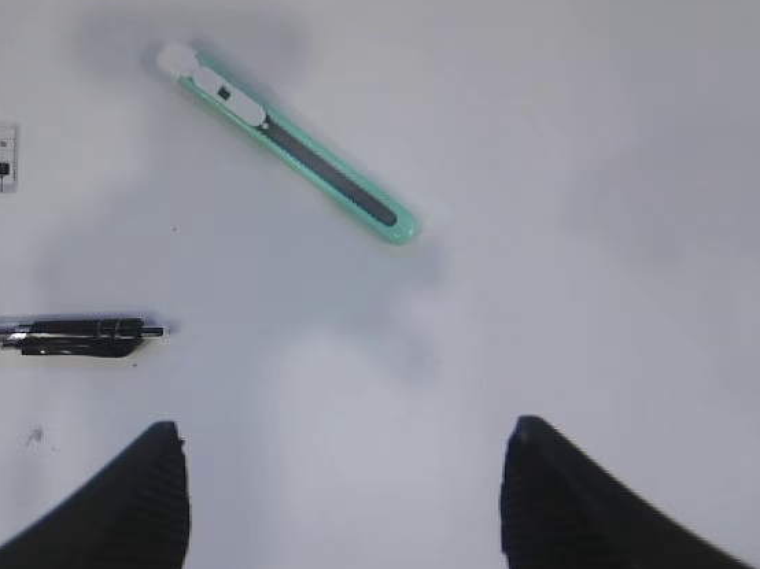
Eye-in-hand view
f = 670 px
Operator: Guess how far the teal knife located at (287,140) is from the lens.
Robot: 11.0 in or so.
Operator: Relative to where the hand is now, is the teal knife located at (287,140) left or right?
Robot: Left, I think.
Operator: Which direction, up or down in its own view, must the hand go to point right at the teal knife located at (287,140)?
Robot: Up, in its own frame.
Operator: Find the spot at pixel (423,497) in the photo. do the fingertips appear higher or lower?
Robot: In the photo, the fingertips appear higher than the spot at pixel (423,497).
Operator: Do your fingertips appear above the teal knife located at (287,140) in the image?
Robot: No.
